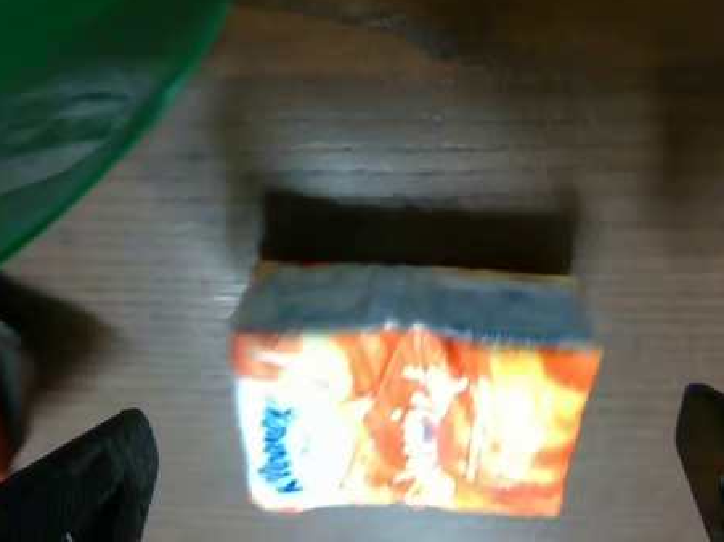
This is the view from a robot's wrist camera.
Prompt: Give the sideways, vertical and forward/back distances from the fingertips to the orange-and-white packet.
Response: Right: 0.3 cm, up: 1.0 cm and forward: 0.8 cm.

